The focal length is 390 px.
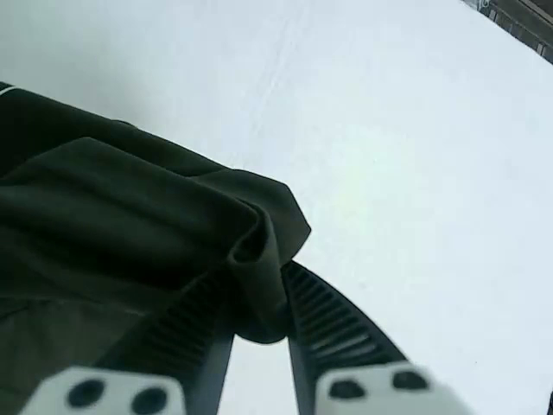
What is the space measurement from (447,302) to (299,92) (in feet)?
0.72

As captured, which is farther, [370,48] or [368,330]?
[370,48]

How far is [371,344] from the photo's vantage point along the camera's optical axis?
0.09 meters

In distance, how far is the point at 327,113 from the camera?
0.31m

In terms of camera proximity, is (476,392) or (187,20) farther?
(476,392)

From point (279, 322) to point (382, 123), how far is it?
0.806ft

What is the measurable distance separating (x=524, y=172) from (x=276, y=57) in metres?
0.26

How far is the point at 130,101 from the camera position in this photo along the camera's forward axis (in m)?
0.26

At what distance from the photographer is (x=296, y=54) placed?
11.73 inches

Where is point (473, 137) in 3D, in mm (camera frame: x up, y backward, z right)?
(64, -351, 169)

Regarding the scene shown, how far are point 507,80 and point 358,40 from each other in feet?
0.51

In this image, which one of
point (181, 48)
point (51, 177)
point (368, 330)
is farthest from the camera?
point (181, 48)

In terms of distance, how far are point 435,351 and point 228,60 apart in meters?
0.29

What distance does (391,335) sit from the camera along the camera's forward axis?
32.7 cm

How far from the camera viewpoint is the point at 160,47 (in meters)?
0.27

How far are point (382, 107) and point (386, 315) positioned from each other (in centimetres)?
17.2

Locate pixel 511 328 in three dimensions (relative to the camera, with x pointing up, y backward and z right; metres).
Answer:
(-0.114, -0.368, 0.213)

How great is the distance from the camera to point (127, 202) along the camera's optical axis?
5.57 inches

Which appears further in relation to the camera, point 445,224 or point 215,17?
point 445,224

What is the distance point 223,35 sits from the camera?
0.921 feet

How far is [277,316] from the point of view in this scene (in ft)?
0.38

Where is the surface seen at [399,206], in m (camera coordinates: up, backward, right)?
(0.001, -0.328, 0.097)

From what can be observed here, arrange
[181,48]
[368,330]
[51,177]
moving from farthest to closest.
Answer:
[181,48] → [51,177] → [368,330]
